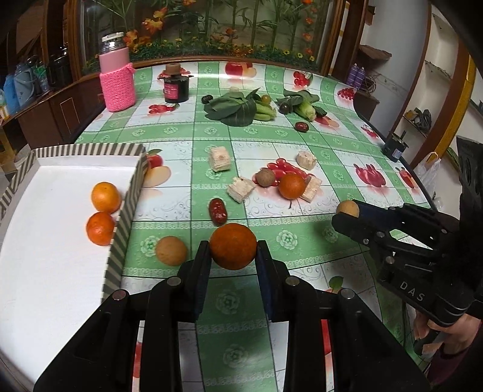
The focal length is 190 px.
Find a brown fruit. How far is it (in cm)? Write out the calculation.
Location: (266, 177)
Edges: (258, 184), (272, 170)
Apparent span = √((272 − 258)² + (184 − 170)²) = 20 px
Physical span ≈ 2.3 cm
Distance from the camera = focal length × physical span ÷ apparent span = 190 × 2.3 ÷ 20 = 21.8 cm
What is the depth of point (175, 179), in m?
0.216
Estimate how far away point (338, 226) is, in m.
0.139
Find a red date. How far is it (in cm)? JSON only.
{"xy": [217, 210], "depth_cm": 17.6}
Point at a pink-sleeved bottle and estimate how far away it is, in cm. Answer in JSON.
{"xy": [117, 86], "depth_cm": 27.9}
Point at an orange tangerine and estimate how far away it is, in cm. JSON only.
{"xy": [233, 245], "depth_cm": 10.7}
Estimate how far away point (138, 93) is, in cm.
39.9
